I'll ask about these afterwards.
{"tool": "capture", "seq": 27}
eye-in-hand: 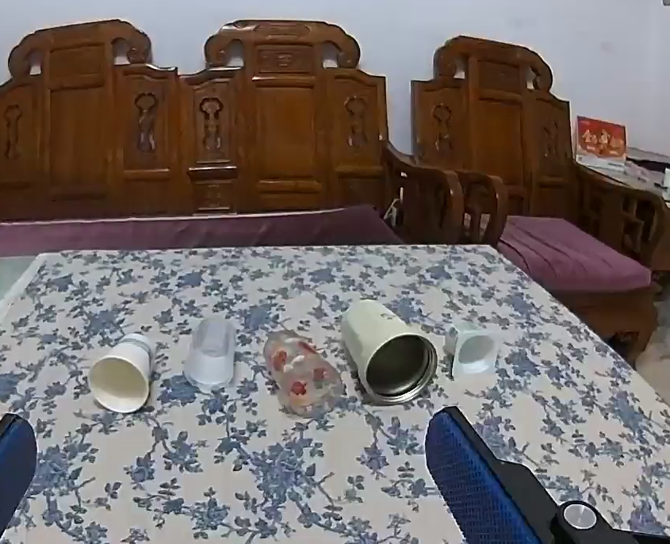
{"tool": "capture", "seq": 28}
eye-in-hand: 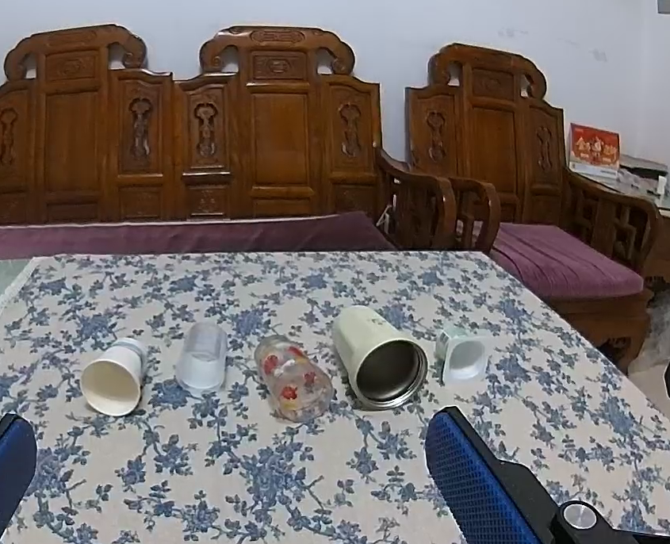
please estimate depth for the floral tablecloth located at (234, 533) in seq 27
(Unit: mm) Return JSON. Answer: {"value_mm": 368}
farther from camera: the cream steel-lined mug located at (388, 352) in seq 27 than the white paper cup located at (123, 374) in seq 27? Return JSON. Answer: {"value": true}
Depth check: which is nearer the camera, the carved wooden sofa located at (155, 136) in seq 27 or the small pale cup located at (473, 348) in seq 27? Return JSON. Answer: {"value": "small pale cup"}
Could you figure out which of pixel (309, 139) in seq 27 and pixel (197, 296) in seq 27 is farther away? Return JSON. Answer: {"value": "pixel (309, 139) in seq 27"}
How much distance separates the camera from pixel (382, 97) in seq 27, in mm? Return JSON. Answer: {"value_mm": 1623}
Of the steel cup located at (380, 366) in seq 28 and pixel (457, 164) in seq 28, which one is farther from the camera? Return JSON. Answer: {"value": "pixel (457, 164) in seq 28"}
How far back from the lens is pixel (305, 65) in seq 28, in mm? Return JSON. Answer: {"value_mm": 1560}
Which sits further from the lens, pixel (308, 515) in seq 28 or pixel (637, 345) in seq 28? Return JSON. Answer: {"value": "pixel (637, 345) in seq 28"}
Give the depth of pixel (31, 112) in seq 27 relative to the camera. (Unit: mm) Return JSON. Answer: {"value_mm": 1373}
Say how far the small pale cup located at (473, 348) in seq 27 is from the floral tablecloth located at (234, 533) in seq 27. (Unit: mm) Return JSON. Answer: {"value_mm": 381}
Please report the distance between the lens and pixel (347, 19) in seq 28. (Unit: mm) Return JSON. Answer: {"value_mm": 1555}
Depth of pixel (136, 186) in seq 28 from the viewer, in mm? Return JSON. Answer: {"value_mm": 1499}
